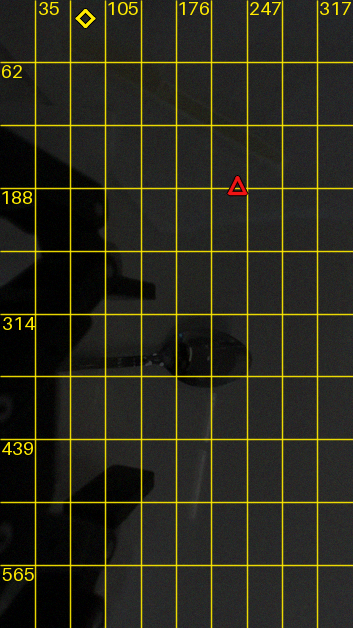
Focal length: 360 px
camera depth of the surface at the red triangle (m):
0.207
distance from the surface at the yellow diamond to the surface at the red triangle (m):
0.135
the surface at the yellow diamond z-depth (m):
0.214
